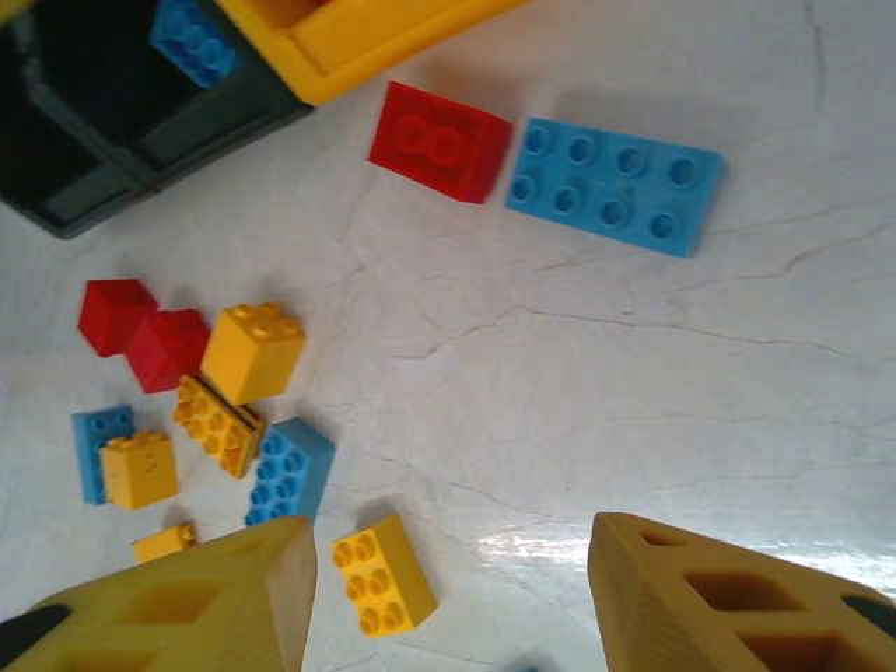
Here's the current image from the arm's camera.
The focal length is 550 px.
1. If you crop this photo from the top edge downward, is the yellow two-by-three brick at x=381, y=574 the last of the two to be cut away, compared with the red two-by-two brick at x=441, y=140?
yes
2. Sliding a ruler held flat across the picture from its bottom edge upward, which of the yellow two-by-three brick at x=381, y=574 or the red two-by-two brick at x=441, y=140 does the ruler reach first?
the yellow two-by-three brick
